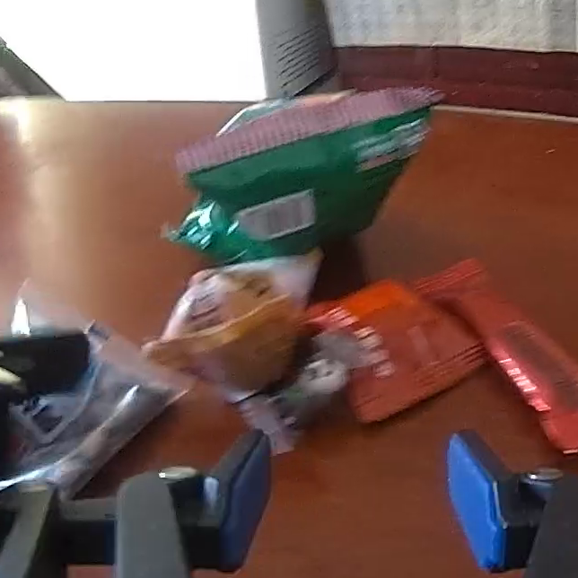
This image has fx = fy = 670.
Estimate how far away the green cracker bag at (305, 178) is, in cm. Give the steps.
Actual size ≈ 6.5 cm
Opposite edges: (295, 101), (315, 246)
Size in the image = sqrt((315 - 295)^2 + (246 - 101)^2) = 146 px
Distance from the camera = focal length * actual size / size in the image = 670 * 6.5 / 146 = 29.8 cm
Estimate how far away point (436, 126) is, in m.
0.511
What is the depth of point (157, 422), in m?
0.252
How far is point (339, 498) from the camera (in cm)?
21.5
